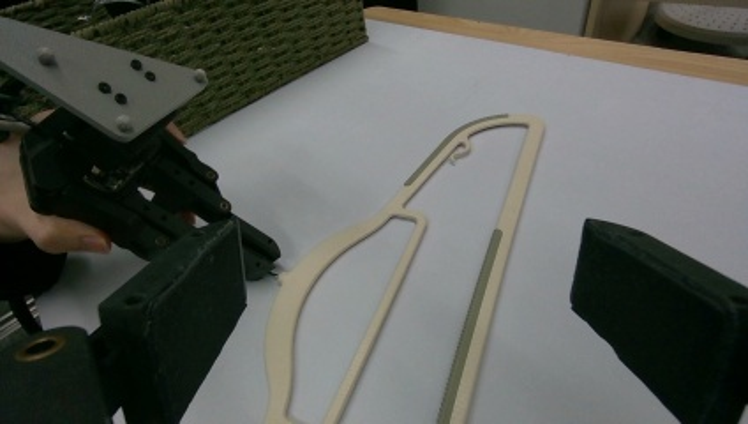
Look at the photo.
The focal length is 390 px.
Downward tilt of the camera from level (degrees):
44
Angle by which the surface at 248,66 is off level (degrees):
87
